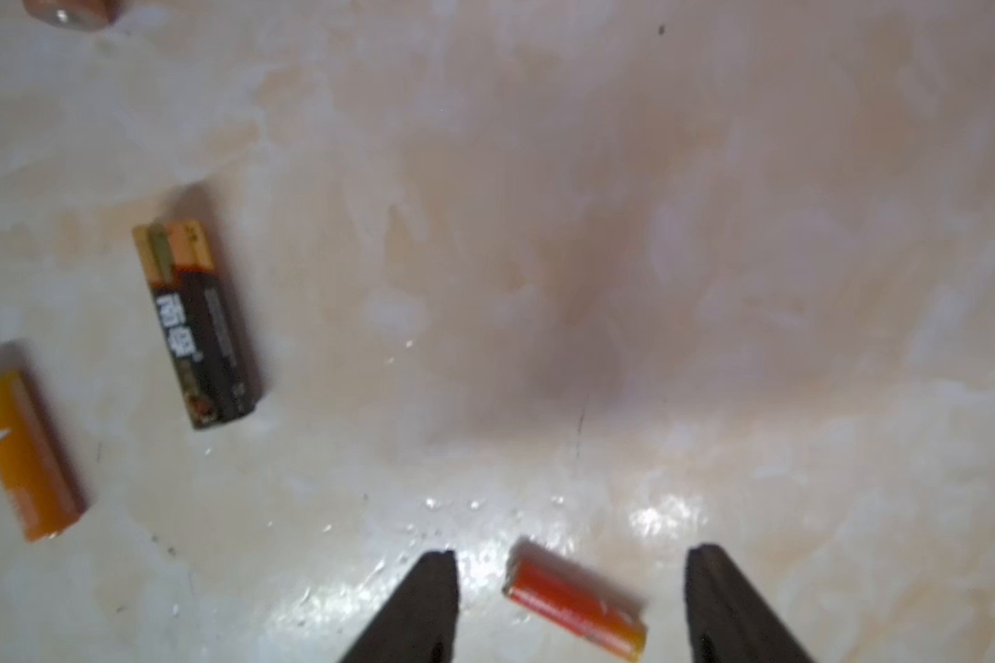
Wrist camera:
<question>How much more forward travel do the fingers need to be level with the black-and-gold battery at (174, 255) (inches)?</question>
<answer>That'd be 1.9 in.</answer>
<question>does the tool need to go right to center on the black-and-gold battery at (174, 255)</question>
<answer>nope</answer>
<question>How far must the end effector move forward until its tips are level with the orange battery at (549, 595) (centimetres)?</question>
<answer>About 2.7 cm along the axis.</answer>
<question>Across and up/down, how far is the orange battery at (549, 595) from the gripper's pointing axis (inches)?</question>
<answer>Move 0.2 in left and 1.6 in down.</answer>
